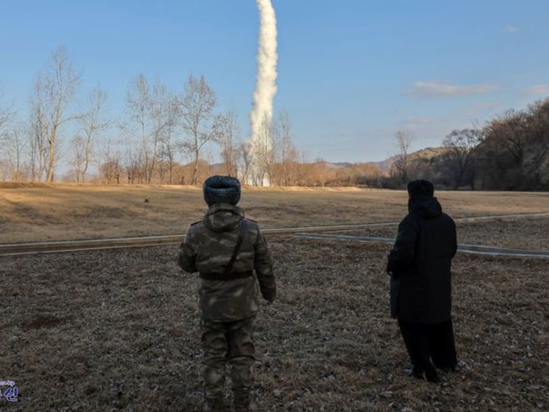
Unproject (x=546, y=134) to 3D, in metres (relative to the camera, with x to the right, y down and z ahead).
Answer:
(49.05, -12.96, 76.90)

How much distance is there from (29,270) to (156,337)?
5474mm

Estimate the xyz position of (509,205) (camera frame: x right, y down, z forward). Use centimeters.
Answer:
(1562, -6, 2818)

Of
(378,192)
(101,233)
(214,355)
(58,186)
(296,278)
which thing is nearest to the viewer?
(214,355)

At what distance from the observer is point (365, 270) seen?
347 inches

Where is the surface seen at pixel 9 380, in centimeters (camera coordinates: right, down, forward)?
(-259, 170, 386)

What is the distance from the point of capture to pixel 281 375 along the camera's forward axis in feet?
13.1

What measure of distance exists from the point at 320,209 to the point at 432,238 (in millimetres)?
20574

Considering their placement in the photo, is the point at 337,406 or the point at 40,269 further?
the point at 40,269

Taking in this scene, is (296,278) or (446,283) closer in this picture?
(446,283)

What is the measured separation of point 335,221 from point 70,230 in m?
11.6

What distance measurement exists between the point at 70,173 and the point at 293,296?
47.2 metres

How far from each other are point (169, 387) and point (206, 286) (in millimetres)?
1272

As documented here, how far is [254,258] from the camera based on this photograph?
3.27m

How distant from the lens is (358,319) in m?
5.71

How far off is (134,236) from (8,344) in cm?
977

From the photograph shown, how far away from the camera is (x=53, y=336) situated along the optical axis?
16.4 ft

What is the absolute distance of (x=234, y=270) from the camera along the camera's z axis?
3.17m

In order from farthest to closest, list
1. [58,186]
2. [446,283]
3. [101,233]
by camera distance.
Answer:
[58,186] → [101,233] → [446,283]

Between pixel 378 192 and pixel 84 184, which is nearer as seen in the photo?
pixel 84 184

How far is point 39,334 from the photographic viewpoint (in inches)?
199

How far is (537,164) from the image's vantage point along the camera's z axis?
250 ft

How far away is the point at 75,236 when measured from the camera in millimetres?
14169
